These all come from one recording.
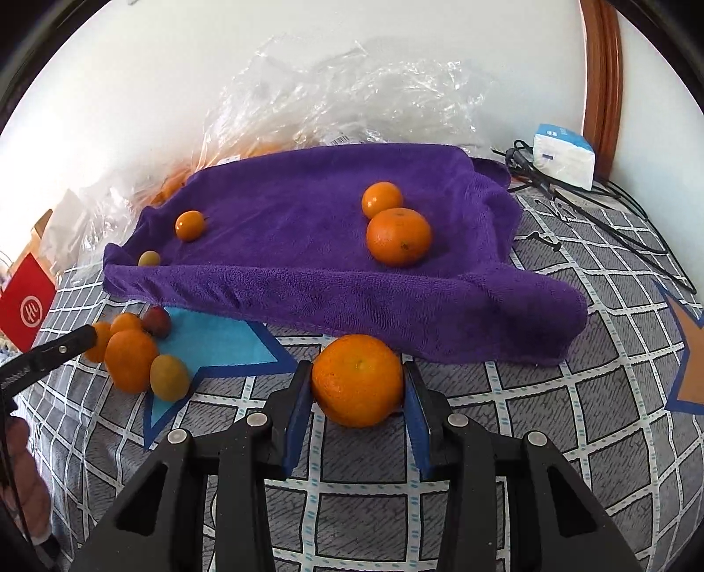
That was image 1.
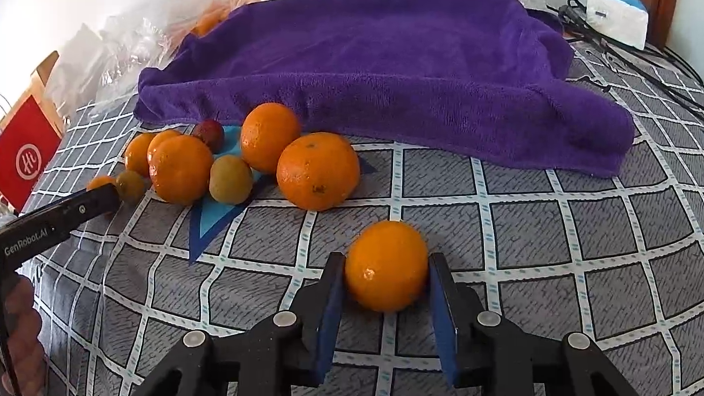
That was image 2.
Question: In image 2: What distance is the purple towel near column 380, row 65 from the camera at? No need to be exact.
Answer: 0.23 metres

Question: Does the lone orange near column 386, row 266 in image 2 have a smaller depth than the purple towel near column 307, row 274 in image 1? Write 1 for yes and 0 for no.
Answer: 1

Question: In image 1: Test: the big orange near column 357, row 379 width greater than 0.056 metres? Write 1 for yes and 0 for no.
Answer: 0

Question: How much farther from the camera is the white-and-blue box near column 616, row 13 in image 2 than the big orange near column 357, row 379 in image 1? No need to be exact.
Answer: 0.16 metres

